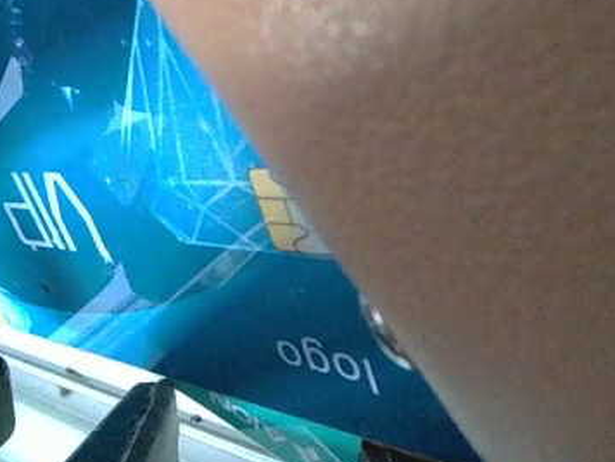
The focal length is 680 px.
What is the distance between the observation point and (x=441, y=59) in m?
0.036

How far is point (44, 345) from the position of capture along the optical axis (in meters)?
0.165

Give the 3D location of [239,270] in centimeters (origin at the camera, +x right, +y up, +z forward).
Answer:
(-0.7, -0.4, 6.8)

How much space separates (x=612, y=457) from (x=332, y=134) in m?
0.031

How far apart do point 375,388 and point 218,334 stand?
19 millimetres

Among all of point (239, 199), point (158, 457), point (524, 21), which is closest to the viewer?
point (524, 21)

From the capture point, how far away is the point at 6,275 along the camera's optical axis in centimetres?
10.2

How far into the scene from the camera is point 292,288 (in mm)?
65

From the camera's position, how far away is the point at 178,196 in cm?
6.7

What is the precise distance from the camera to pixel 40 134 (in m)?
0.076

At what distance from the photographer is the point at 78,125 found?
2.77 inches

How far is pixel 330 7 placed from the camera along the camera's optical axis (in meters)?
0.037

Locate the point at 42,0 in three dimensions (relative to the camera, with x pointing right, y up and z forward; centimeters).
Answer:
(-2.6, 2.3, 6.3)

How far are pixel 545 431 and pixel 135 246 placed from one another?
1.80 inches

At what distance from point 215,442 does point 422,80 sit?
114 millimetres

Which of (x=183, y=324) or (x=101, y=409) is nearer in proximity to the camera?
(x=183, y=324)

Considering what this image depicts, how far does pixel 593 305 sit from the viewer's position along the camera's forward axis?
42 millimetres

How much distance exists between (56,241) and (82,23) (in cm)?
3.5

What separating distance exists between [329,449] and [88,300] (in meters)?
0.037

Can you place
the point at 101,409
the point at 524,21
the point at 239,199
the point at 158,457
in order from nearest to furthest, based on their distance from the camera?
the point at 524,21 → the point at 239,199 → the point at 158,457 → the point at 101,409

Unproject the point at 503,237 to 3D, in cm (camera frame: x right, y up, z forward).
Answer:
(1.2, 0.0, 4.2)

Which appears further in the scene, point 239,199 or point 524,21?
point 239,199

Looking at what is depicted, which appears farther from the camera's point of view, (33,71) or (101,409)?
(101,409)
